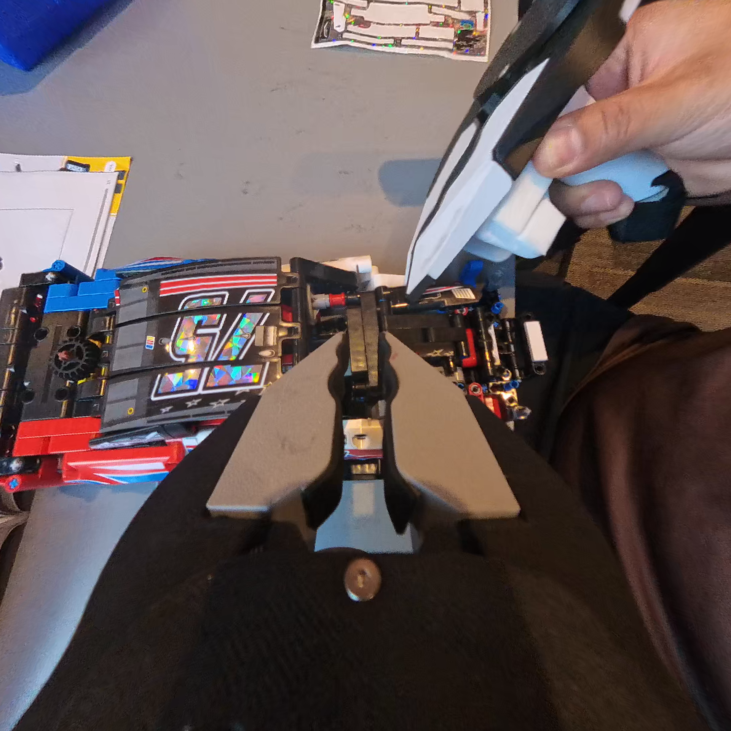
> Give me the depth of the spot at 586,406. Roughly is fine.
23 cm
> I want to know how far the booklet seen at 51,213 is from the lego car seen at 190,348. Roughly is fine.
22 cm
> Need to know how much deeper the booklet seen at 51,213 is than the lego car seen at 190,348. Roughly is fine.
10 cm
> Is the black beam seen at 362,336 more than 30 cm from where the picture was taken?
No
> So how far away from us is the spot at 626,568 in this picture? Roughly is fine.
18 cm
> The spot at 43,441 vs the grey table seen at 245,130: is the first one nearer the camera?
Yes
